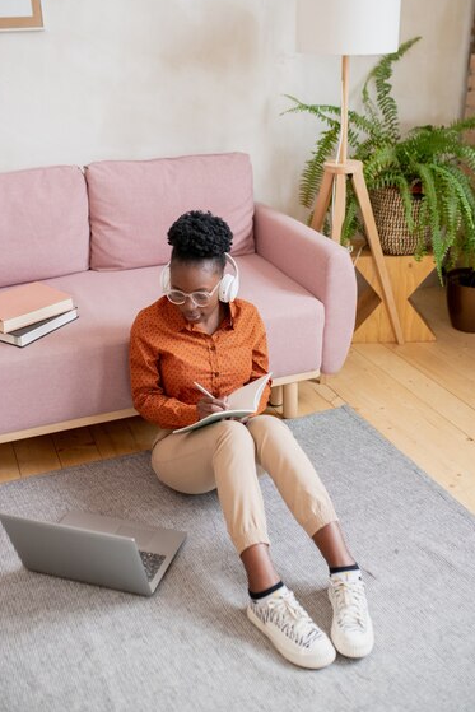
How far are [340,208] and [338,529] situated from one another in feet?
4.59

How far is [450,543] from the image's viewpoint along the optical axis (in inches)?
79.2

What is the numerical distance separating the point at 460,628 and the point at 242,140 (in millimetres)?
2085

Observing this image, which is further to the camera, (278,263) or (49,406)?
(278,263)

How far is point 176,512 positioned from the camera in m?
2.14

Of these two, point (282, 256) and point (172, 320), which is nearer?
point (172, 320)

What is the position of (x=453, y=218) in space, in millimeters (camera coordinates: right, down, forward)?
(807, -513, 2778)

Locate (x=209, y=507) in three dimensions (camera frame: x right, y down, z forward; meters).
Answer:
(-0.08, 0.44, 2.17)

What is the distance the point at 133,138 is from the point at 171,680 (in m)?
2.03

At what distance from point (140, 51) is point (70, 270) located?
882mm

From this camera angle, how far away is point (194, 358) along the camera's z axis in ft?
6.72

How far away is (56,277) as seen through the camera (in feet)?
8.79

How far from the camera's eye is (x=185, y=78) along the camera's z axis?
290 cm

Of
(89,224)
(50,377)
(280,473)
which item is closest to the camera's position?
(280,473)

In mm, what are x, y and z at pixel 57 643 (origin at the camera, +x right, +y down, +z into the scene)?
(-414, 664, 1737)

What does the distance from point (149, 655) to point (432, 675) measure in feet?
2.04

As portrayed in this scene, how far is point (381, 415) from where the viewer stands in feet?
8.61

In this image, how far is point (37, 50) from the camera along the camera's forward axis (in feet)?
8.74

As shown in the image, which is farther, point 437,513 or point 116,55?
point 116,55

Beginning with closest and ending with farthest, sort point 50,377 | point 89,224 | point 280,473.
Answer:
point 280,473, point 50,377, point 89,224

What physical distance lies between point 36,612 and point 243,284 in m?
1.25

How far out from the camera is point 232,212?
2824mm

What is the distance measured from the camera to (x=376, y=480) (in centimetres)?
226
